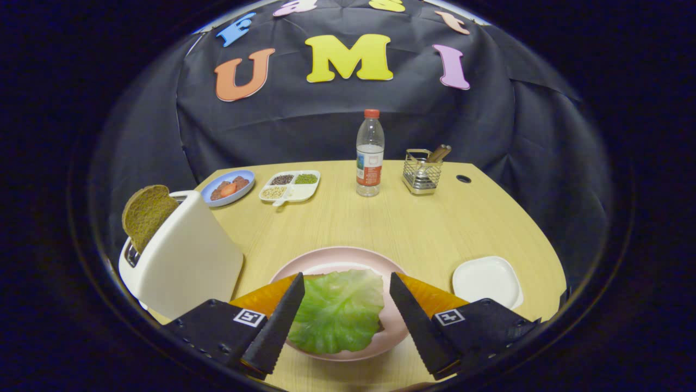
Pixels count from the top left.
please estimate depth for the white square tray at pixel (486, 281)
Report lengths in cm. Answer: I'd estimate 20.6 centimeters.
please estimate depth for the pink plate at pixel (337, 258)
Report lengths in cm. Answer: I'd estimate 26.5 centimeters.
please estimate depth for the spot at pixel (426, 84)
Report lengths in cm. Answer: I'd estimate 56.0 centimeters.
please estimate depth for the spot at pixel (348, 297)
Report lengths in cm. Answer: I'd estimate 19.1 centimeters.
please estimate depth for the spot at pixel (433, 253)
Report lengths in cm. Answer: I'd estimate 28.4 centimeters.
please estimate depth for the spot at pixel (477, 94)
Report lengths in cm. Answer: I'd estimate 53.3 centimeters.
